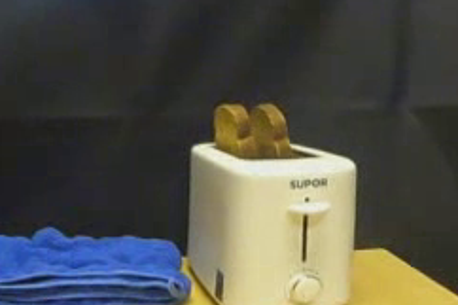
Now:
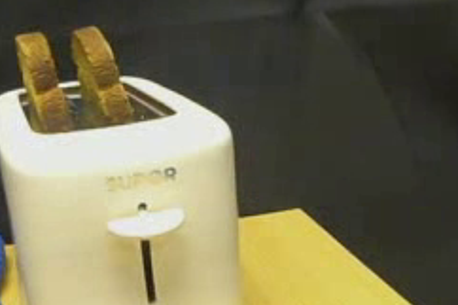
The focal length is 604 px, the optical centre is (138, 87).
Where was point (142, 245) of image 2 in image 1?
[304, 222]
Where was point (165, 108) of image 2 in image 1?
[313, 155]
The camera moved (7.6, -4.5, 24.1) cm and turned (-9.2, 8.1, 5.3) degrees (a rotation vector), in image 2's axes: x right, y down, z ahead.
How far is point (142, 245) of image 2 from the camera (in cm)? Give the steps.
Match in image 1: (304, 222)
Lens distortion: too large to triangulate
Depth by eye ≈ 29.1 cm
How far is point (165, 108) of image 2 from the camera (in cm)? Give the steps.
Match in image 1: (313, 155)
Lens distortion: too large to triangulate
Depth by eye ≈ 37.3 cm
